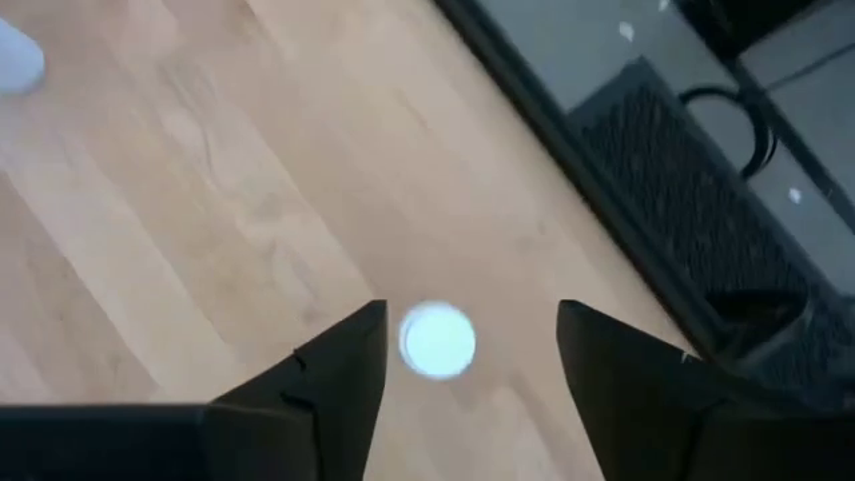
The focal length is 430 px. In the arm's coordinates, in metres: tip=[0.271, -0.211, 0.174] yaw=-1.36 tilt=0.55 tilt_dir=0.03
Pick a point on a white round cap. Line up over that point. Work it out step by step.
White round cap: at (437, 340)
Spot straight below the gripper: (427, 316)
Error right in the picture ≈ 0.005 m
Error up in the picture ≈ -0.011 m
Picture right, in the arm's axes = (cos(yaw), sin(yaw)) = (cos(-1.36), sin(-1.36)) = (0.209, -0.978)
Picture up, in the arm's axes = (-sin(yaw), cos(yaw)) = (0.978, 0.209)
Move = error right · picture right + error up · picture up = 0.005 · (0.209, -0.978) + (-0.011) · (0.978, 0.209) = (-0.010, -0.007) m
Target = tip + move = (0.271, -0.211) + (-0.010, -0.007) = (0.261, -0.218) m
Length of the move = √((-0.010)² + (-0.007)²) = 0.012 m
Lined up already (within 0.02 m)? 0.012 < 0.02, so yes
